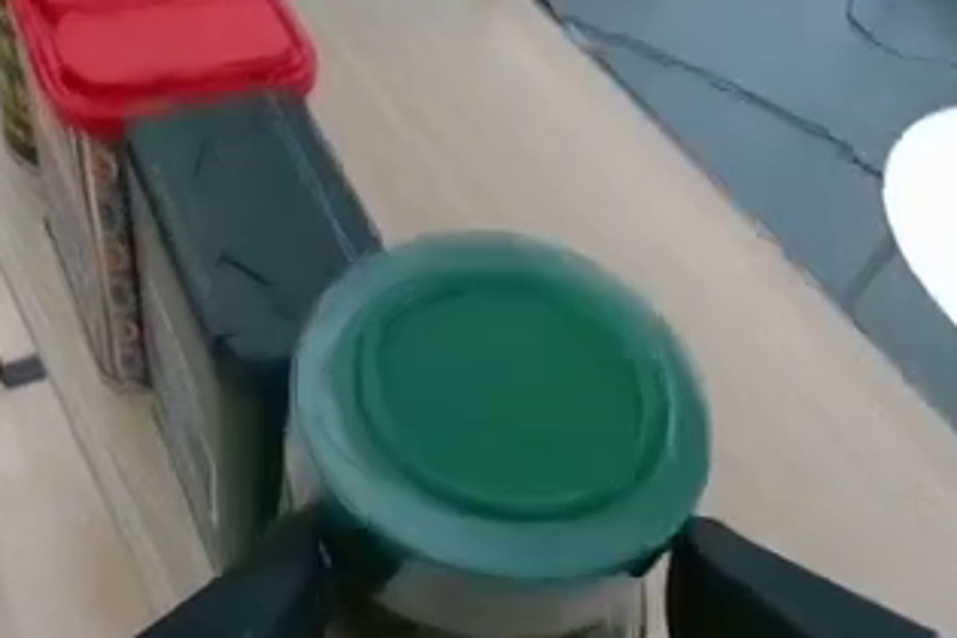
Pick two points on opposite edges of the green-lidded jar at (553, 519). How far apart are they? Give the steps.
True size ≈ 3.6 cm
Edges: (329, 532), (690, 512)
Apparent size = √((690 − 329)² + (532 − 512)²) = 362 px
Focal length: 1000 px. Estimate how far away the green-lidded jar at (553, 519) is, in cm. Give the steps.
Distance = focal length × true size / apparent size = 1000 × 3.6 / 362 = 9.9 cm
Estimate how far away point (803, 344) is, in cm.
26.5
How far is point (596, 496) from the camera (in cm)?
9.7
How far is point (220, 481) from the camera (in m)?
0.155
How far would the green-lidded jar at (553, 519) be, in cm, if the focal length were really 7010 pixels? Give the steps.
Distance = focal length × true size / apparent size = 7010 × 3.6 / 362 = 69.7 cm
